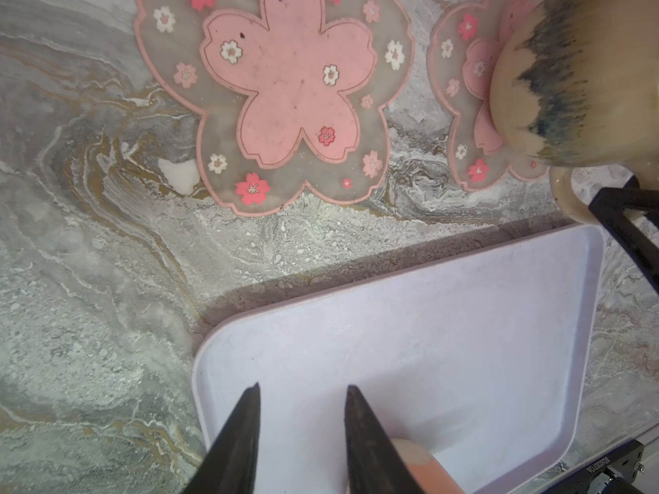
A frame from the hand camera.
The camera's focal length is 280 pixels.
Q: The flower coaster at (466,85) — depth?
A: 205 millimetres.
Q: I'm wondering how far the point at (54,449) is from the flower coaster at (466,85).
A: 336 millimetres.
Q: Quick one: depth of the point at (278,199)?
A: 166 millimetres.
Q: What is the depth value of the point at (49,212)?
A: 121 millimetres.
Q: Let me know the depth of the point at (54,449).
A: 144 millimetres.
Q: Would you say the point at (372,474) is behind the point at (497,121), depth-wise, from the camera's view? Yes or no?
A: No.
